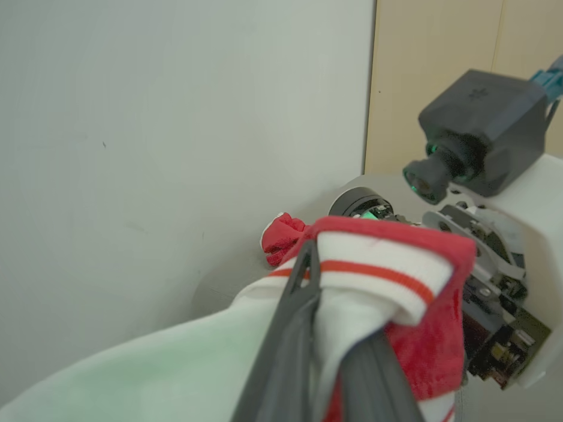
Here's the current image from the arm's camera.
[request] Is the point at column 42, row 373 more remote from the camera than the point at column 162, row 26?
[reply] Nope
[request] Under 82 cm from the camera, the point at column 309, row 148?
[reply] Nope
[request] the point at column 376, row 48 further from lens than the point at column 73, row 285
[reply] Yep
